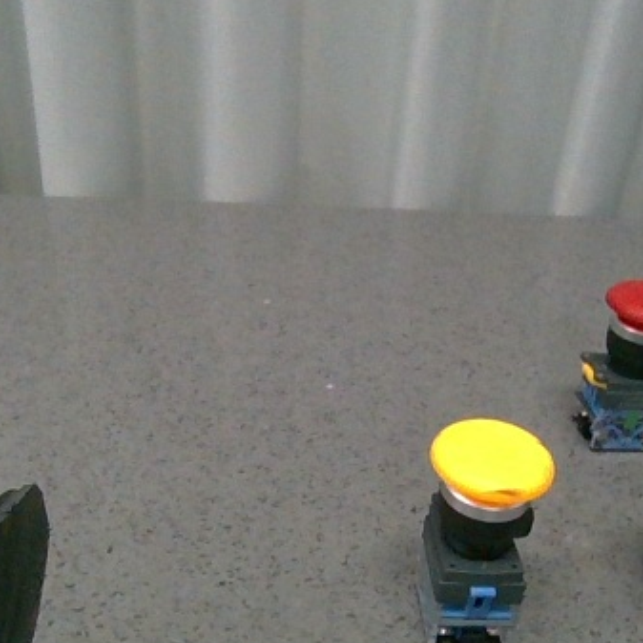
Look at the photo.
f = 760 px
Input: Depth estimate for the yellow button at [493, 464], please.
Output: 236mm
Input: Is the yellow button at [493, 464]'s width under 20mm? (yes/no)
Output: no
